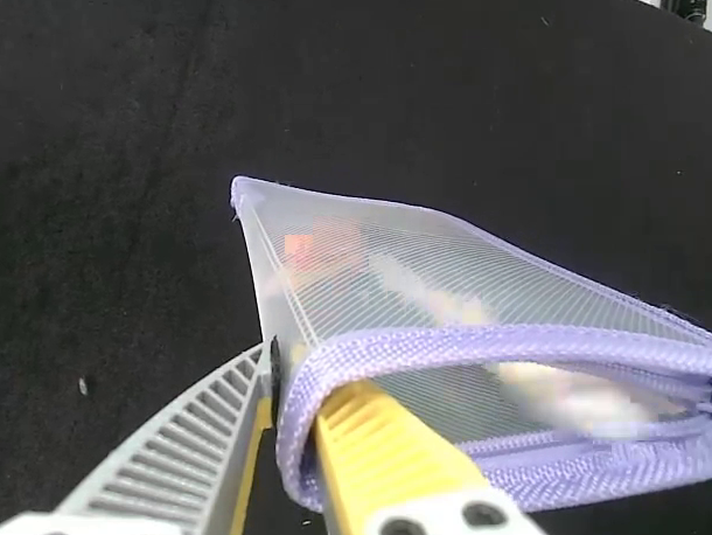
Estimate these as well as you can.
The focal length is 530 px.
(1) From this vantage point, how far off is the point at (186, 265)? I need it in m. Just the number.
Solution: 0.262
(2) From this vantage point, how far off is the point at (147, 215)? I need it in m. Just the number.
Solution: 0.263
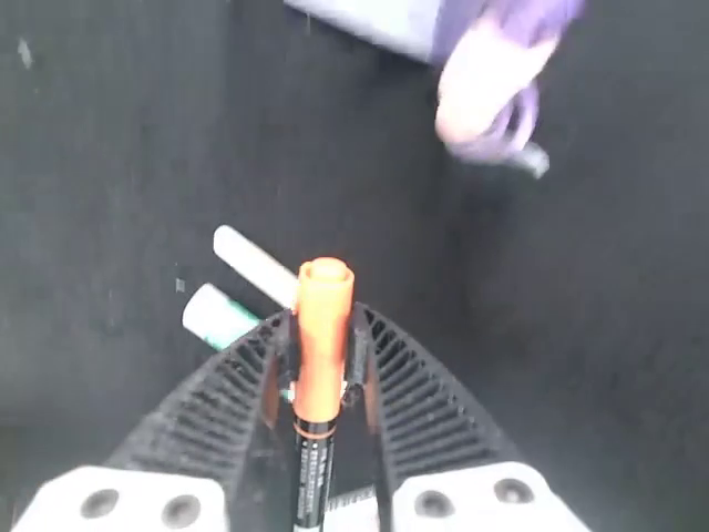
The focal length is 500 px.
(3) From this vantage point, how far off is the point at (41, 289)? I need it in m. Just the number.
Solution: 0.249
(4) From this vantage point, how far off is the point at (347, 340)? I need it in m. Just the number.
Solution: 0.131
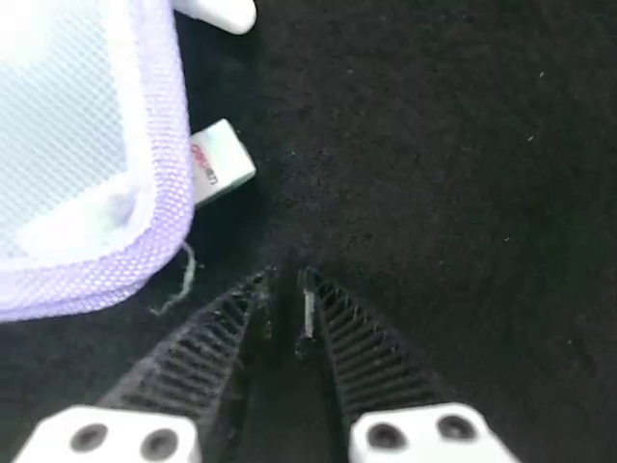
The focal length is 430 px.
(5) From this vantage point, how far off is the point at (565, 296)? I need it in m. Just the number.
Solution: 0.153
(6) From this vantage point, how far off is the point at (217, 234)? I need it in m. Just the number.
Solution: 0.138
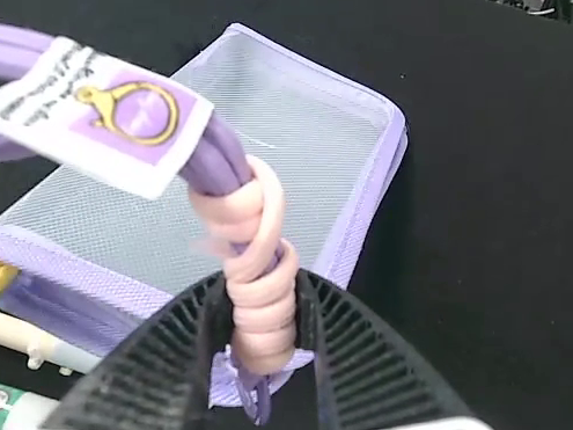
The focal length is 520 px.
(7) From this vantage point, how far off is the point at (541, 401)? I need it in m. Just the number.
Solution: 0.237
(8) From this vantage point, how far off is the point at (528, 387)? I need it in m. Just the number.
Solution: 0.240
